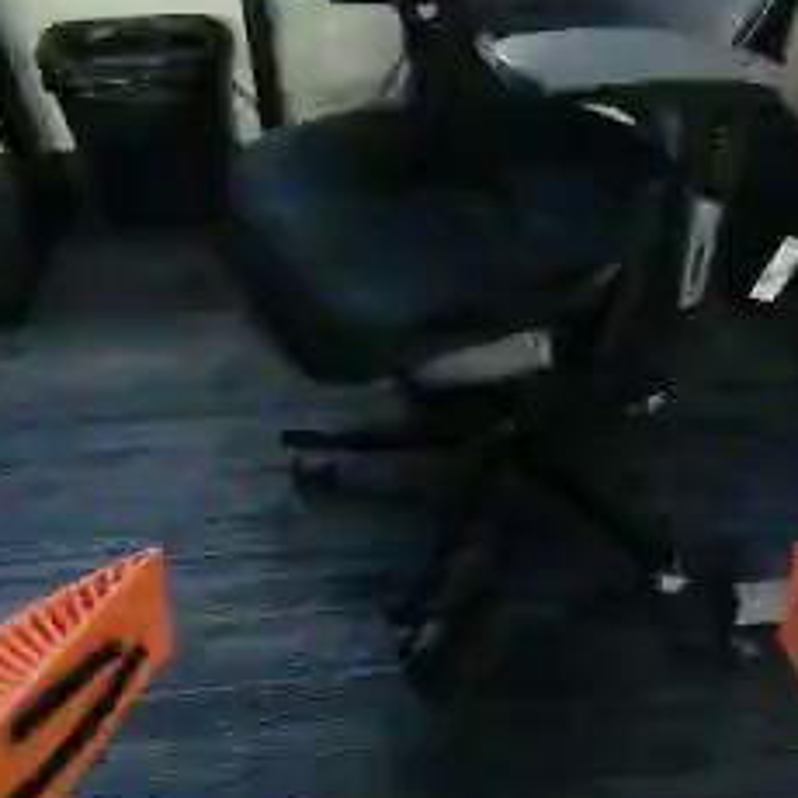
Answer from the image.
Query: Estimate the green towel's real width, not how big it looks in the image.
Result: not in the image
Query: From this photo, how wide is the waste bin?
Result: 0.34 m
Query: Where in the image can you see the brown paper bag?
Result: not in the image
